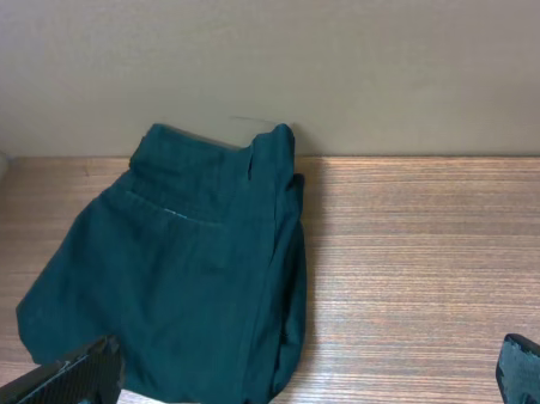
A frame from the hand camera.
1. need width of the black fabric at (x=175, y=275)
Use millimetres.
264
